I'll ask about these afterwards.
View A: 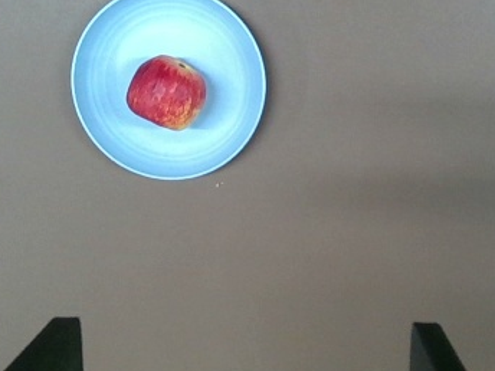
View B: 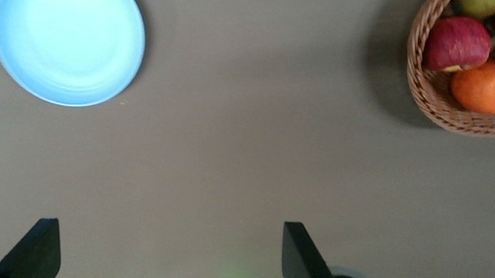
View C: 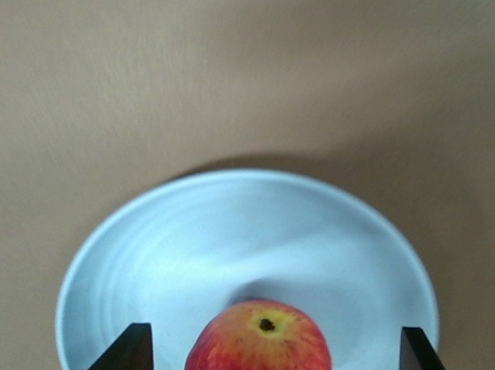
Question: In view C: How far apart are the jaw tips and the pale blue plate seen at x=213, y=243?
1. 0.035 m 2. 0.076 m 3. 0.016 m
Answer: 2.

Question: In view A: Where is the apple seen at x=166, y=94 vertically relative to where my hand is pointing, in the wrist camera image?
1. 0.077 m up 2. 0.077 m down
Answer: 1.

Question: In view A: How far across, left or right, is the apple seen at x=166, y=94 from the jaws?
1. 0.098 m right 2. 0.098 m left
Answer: 2.

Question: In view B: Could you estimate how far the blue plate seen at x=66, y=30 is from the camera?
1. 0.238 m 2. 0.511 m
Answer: 2.

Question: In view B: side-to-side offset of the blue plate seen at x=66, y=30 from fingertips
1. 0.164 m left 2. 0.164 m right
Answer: 1.

